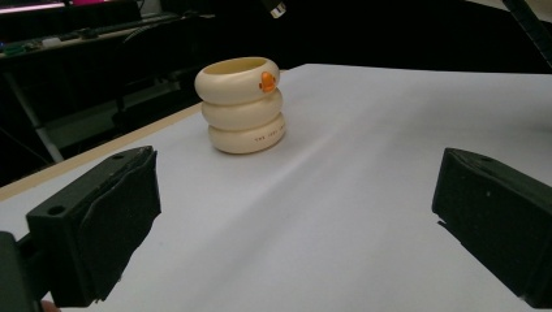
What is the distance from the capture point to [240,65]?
0.371m

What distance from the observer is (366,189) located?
270 millimetres

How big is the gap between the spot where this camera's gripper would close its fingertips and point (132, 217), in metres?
0.062

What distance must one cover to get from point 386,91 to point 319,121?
15.9cm

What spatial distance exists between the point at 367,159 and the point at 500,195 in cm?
25.2

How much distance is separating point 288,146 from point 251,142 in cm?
5.0

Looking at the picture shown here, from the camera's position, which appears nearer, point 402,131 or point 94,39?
point 402,131

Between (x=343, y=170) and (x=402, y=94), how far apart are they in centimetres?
25.2

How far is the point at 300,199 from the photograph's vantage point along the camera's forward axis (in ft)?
0.881

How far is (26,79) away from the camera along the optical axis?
124.5 centimetres

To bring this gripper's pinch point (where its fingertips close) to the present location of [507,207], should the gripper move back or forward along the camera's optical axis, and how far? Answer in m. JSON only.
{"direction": "back", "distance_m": 0.046}

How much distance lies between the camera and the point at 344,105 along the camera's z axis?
0.453 m

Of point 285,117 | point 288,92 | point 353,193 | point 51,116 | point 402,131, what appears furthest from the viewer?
point 51,116

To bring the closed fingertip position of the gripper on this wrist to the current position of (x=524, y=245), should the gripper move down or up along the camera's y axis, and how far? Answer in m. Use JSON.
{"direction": "down", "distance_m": 0.018}

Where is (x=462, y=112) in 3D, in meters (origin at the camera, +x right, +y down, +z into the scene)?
(0.257, -0.060, 0.386)

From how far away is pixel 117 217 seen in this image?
2.81 inches

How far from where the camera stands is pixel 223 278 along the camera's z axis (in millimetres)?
202

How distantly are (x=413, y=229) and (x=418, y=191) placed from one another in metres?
0.051

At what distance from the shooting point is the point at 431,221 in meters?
0.226

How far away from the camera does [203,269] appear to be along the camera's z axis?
211 millimetres

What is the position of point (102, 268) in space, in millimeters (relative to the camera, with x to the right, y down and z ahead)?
(-41, 26, 66)

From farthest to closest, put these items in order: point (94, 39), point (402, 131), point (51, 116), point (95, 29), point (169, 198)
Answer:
point (51, 116) → point (95, 29) → point (94, 39) → point (402, 131) → point (169, 198)

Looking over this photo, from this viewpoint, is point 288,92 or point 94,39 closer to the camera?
point 288,92

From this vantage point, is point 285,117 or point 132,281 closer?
point 132,281

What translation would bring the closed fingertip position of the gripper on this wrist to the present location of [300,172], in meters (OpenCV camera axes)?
(0.016, 0.015, 0.195)

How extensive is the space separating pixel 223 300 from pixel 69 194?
0.152m

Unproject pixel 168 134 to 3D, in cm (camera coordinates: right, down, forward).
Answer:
(-16.7, -3.4, 43.8)
